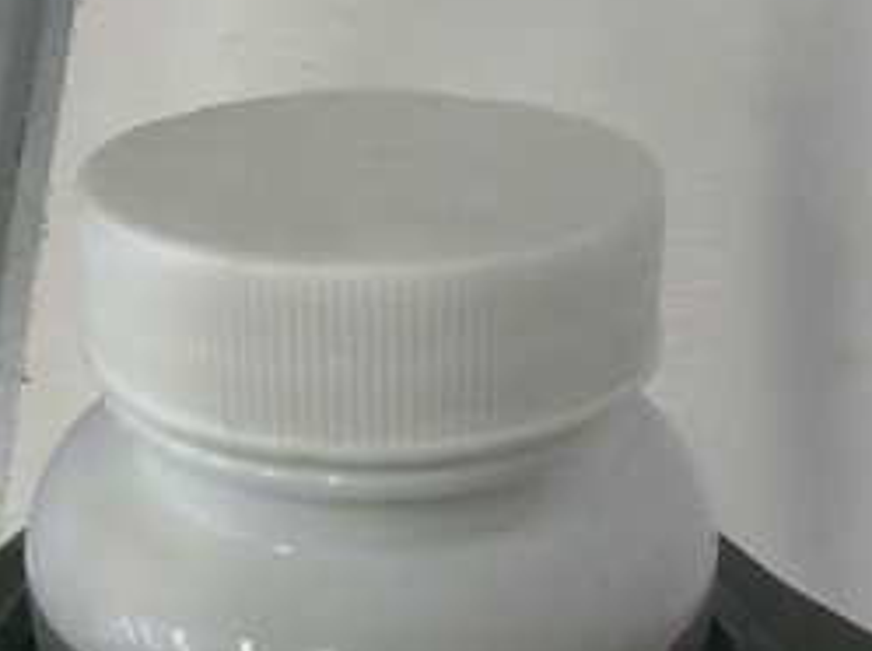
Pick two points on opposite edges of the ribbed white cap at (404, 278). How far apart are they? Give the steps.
Actual span ≈ 3.6 cm
Edge pixels: (85, 278), (660, 278)
Apparent span = 660 − 85 = 575 px
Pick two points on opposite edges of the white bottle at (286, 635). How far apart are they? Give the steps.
Actual span ≈ 4.5 cm
Edge pixels: (40, 635), (698, 635)
Apparent span = 698 − 40 = 658 px
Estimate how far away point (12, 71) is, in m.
0.354
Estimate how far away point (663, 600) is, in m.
0.090
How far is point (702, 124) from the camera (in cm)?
31.3
